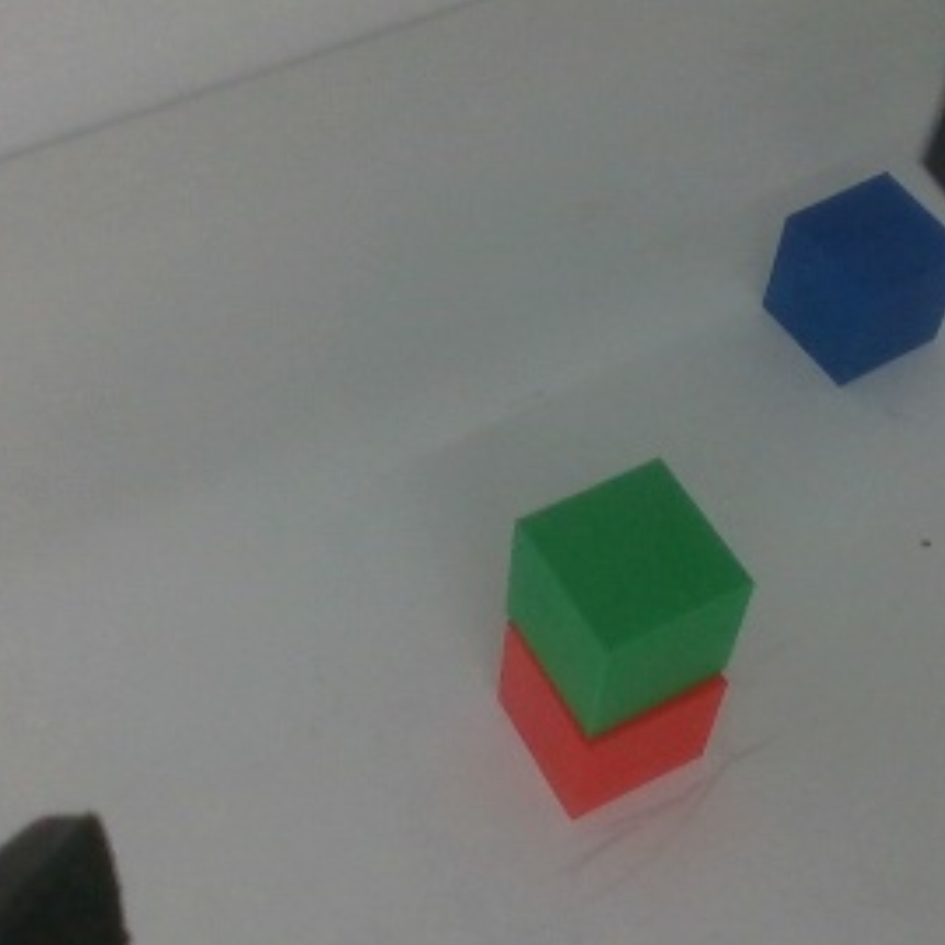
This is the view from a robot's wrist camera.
Question: Which way does the green cube seen at column 631, row 586 slide in the picture if it's pulled toward the blue cube seen at column 866, row 271, right or left?
Answer: right

Question: Which half, bottom or top, does the green cube seen at column 631, row 586 occupy after the frame is given a three-quarter turn anticlockwise?
Answer: bottom

Question: Scanning this photo from bottom to top, which do you reach first, the green cube seen at column 631, row 586 or the blue cube seen at column 866, row 271?
Answer: the green cube

